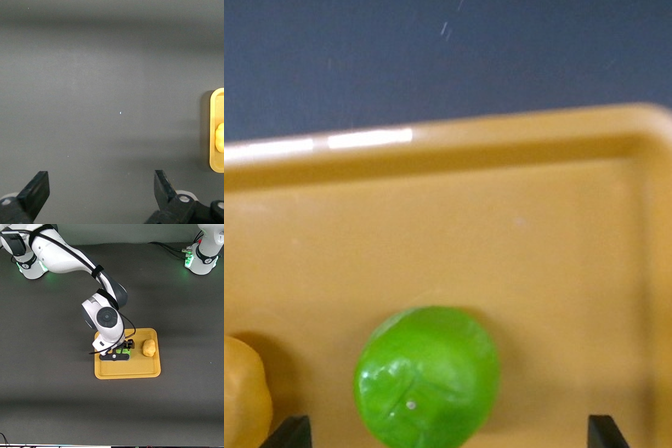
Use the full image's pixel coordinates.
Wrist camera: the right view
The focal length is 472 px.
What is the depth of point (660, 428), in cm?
27.4
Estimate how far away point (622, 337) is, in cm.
27.5
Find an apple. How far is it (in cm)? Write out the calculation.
Location: (425, 380)
Edges: (373, 434), (480, 326)
Apparent span = sqrt((480 - 373)^2 + (434 - 326)^2) = 152 px
Physical span ≈ 7.7 cm
Distance from the camera = focal length * physical span / apparent span = 472 * 7.7 / 152 = 23.9 cm
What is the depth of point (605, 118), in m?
0.234
